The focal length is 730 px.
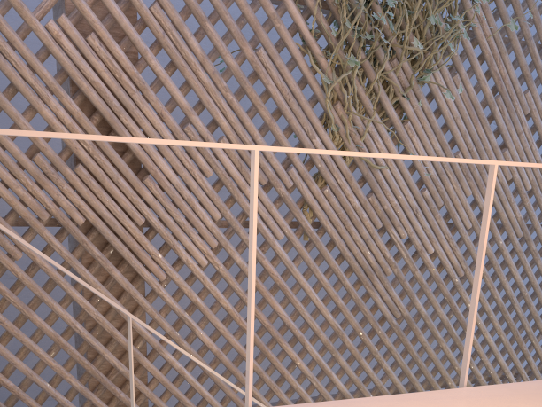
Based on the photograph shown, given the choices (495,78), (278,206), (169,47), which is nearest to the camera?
(169,47)

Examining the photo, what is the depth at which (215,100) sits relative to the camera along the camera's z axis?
2952 millimetres

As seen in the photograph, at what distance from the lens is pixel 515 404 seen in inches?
61.5

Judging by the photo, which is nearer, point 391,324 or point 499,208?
point 391,324

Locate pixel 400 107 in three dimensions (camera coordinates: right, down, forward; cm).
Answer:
(55, -37, 350)

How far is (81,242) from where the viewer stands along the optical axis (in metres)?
2.67

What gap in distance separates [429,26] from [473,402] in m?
2.16

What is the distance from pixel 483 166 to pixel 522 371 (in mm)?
1118

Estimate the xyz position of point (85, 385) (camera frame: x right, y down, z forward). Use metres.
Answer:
(-0.72, 0.66, 2.79)

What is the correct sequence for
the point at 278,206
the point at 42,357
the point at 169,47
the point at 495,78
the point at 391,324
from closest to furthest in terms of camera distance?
1. the point at 42,357
2. the point at 169,47
3. the point at 278,206
4. the point at 391,324
5. the point at 495,78

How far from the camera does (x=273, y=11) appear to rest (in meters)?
3.07

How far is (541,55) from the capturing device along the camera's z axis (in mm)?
3950

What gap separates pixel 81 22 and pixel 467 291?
2.14 metres

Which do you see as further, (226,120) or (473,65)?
(473,65)

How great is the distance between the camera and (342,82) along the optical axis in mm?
3269

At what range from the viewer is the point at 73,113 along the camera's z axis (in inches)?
105

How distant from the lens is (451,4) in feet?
11.5

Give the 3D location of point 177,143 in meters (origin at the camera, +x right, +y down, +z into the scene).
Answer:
(-0.16, -0.09, 1.39)

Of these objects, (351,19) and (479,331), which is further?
(479,331)

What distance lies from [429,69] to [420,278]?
0.84 metres

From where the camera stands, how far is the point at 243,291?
302 cm

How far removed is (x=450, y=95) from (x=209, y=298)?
1.89 metres

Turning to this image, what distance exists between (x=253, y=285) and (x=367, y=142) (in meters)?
1.96
